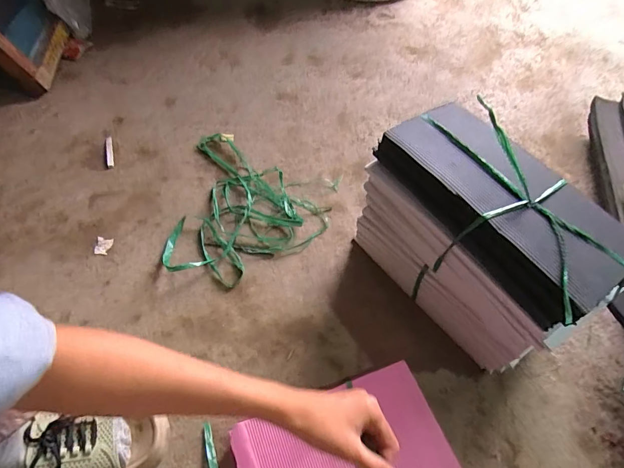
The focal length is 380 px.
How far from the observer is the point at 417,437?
0.466 metres

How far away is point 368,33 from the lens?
3.586 ft

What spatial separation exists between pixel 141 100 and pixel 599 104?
1015 mm

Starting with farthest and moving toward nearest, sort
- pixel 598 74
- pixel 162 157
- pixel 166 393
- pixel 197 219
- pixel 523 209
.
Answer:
pixel 598 74 → pixel 162 157 → pixel 197 219 → pixel 523 209 → pixel 166 393

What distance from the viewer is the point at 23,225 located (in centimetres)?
65.2

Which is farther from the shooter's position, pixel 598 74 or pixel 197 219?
pixel 598 74

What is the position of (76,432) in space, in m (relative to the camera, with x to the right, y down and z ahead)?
(-0.263, 0.221, 0.427)

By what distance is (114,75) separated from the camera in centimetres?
92.6

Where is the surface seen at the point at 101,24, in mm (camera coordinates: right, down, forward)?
(-603, -600, 1097)

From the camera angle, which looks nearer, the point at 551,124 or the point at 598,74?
the point at 551,124

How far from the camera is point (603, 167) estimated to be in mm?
755

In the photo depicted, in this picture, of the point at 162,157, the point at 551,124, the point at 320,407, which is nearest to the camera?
the point at 320,407

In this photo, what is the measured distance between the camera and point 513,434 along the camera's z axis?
51.2cm

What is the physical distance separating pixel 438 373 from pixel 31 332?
0.489m

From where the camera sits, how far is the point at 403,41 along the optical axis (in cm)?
109.3

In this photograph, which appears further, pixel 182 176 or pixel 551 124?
pixel 551 124

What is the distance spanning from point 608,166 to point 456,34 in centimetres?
62.4

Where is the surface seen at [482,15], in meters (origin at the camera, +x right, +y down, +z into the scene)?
(0.547, -0.699, 1.225)

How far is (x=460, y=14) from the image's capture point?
1.221 metres

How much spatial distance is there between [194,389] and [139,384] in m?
0.042

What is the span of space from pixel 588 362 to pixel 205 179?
70.7cm

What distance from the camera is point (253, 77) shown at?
2.993 ft

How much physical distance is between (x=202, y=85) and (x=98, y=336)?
0.734 m
